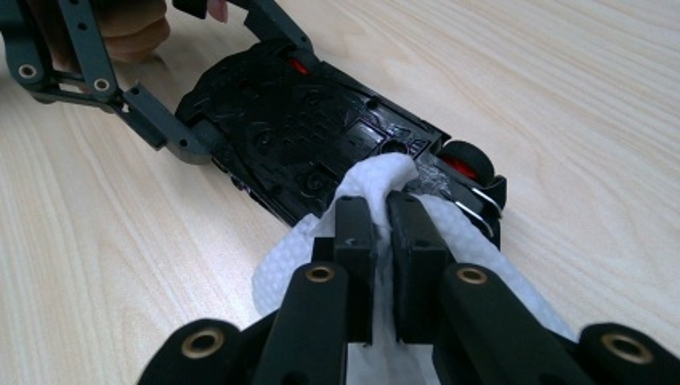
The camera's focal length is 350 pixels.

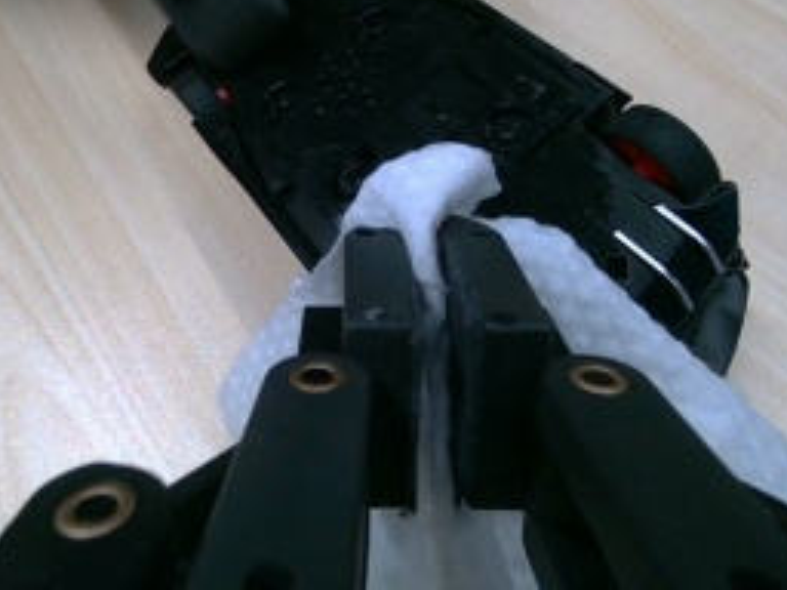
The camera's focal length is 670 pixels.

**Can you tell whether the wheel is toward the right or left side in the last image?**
right

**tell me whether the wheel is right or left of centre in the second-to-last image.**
right

